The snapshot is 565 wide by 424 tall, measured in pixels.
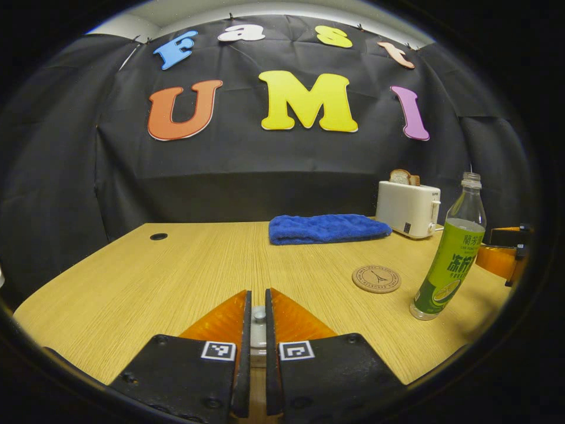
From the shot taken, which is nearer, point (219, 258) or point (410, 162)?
point (219, 258)

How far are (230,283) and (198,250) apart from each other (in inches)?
6.30

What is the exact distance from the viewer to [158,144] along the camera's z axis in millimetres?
516

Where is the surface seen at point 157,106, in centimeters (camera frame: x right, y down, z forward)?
(-45.1, -46.7, 48.6)

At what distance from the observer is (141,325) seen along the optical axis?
0.136 meters

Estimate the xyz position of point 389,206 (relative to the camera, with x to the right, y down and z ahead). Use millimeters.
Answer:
(322, -19, 499)

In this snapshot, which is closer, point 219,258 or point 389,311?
point 389,311

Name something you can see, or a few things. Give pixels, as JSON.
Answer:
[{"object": "lid knob", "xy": [258, 315]}]

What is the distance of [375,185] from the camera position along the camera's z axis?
0.604m

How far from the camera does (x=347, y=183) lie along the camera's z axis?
594 mm

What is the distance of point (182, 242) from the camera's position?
0.422 m

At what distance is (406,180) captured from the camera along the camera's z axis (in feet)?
1.495

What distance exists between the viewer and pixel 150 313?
162mm

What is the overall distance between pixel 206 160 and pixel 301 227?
0.375 meters

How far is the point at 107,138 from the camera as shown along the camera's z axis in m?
0.451

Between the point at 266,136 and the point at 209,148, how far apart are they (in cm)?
18.8

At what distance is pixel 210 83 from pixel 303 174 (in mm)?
511

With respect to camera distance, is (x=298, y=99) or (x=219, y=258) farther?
(x=298, y=99)
